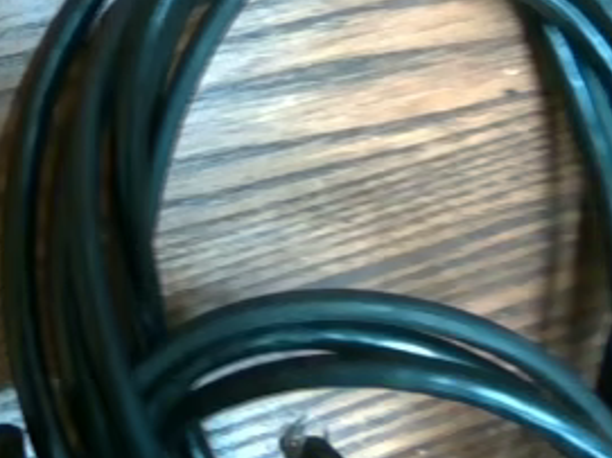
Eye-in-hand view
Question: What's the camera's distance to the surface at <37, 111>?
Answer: 10.0 cm

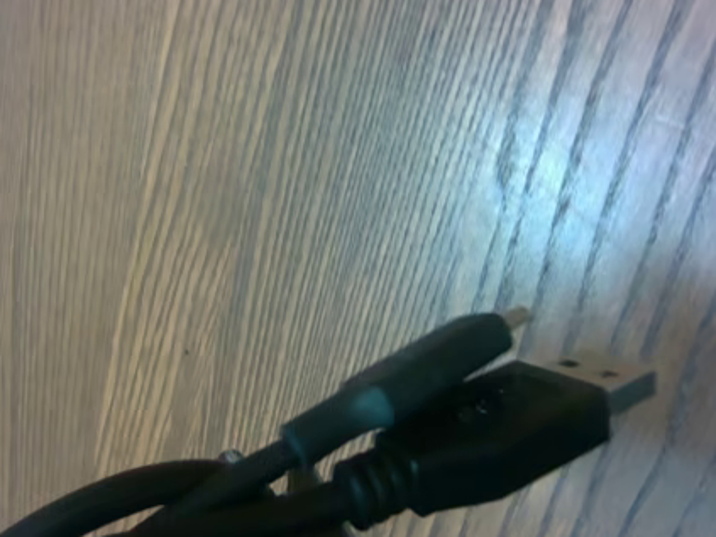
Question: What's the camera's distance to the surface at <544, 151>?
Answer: 17.3 cm

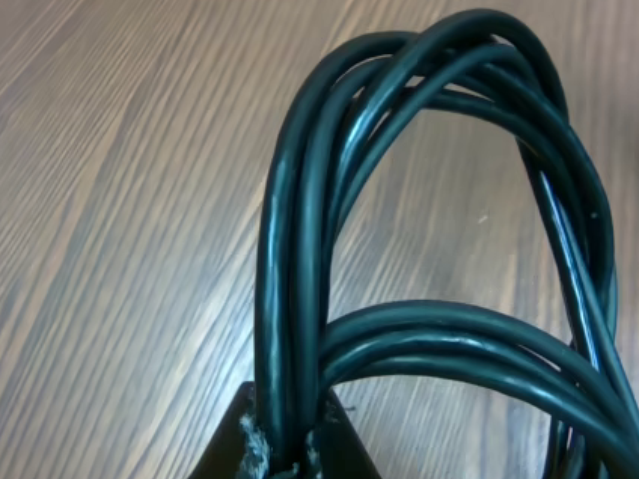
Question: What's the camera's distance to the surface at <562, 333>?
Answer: 28.0 cm

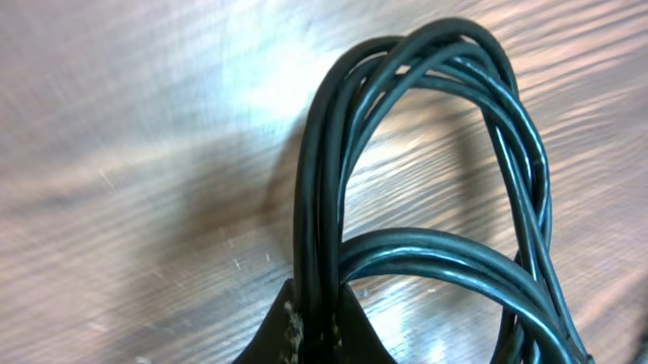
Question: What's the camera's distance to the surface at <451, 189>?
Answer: 15.7 cm

